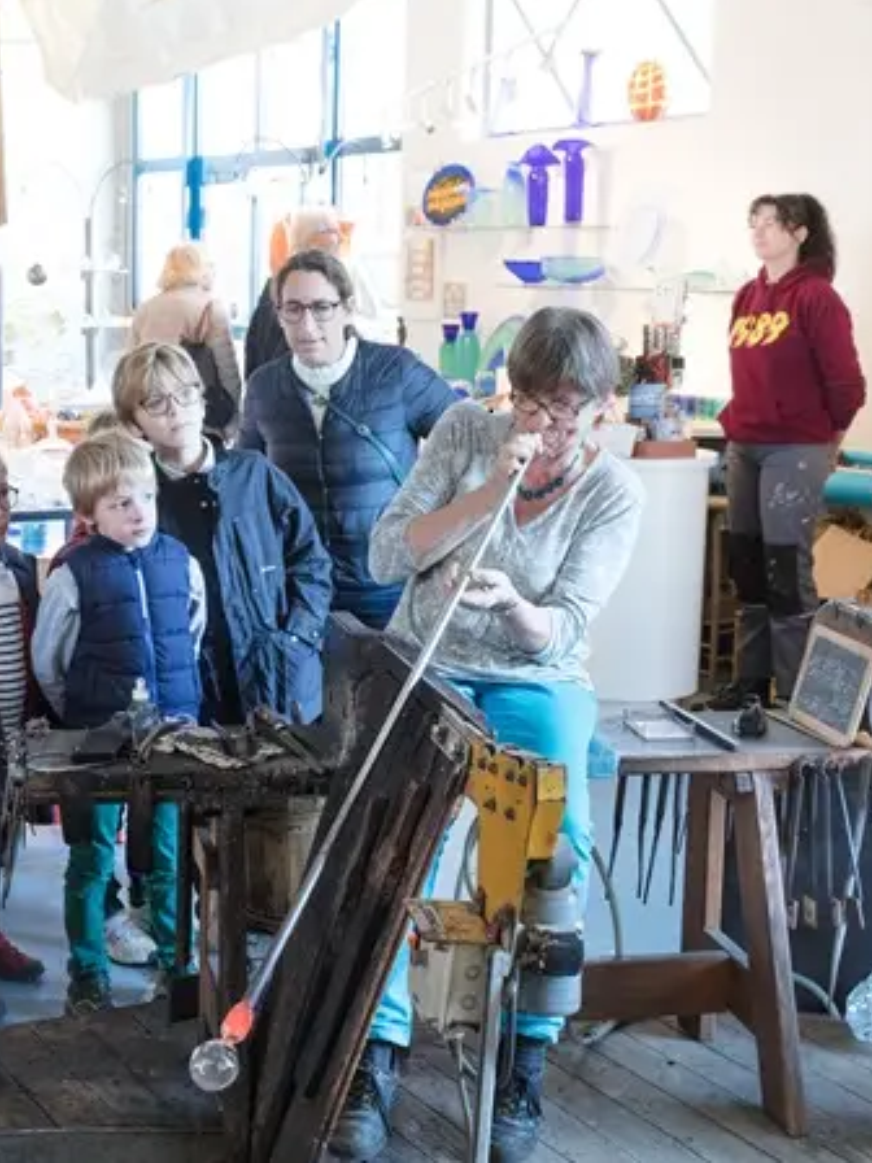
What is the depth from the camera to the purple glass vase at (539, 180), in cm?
721.1
